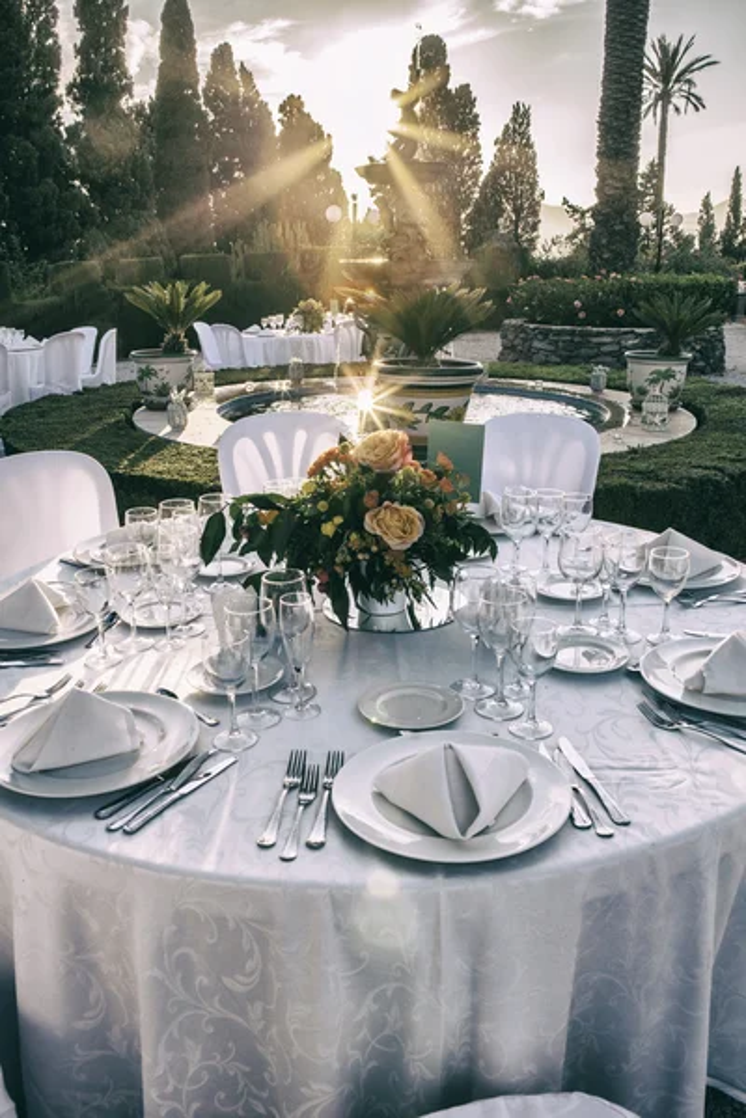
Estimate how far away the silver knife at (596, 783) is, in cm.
144.0
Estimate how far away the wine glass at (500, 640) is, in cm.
159.0
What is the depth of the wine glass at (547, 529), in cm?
254.1
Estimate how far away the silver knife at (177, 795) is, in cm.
142.2
